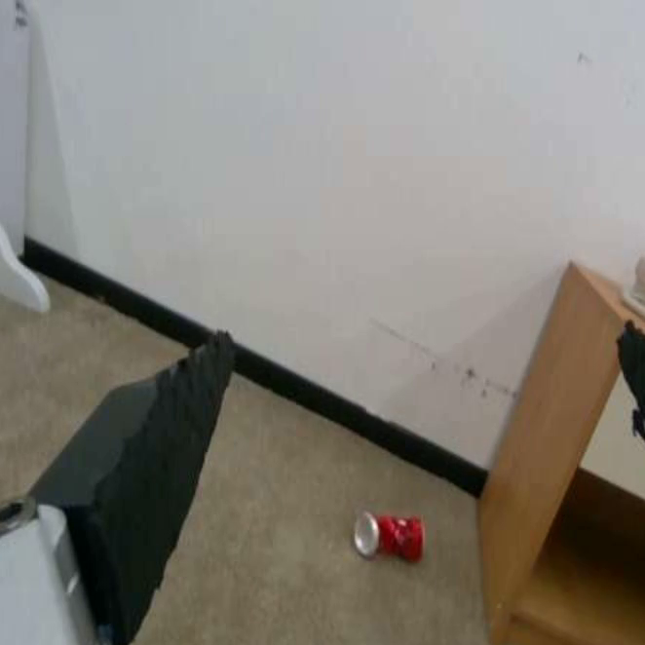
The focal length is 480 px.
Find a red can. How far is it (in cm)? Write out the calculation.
Position in the image: (378, 534)
Endpoints: (353, 533), (423, 540)
Span in the image = sqrt((423 - 353)^2 + (540 - 533)^2) = 70 px
Physical span: about 12.1 cm
Distance = focal length * physical span / span in the image = 480 * 12.1 / 70 = 83.0 cm
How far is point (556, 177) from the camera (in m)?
0.86
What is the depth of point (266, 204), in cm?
94.1
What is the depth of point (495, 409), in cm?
99.7
